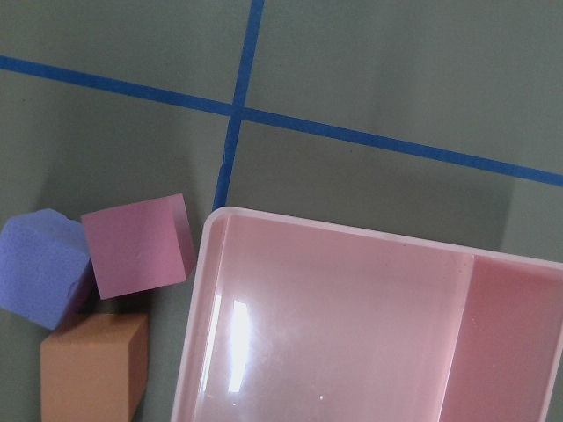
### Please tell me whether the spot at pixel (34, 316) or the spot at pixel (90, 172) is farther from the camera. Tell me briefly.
the spot at pixel (90, 172)

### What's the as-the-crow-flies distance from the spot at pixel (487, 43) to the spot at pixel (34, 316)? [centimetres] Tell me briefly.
The distance is about 41.2 cm.

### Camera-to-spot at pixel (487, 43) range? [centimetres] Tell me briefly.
About 34.5 cm.

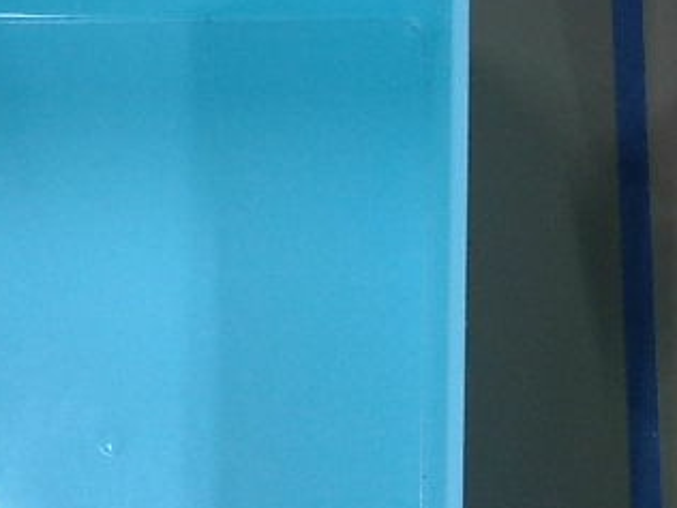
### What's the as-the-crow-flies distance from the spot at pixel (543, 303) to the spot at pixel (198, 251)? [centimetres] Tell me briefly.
The distance is about 12.2 cm.

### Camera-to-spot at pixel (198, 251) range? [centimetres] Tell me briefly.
About 35.7 cm.

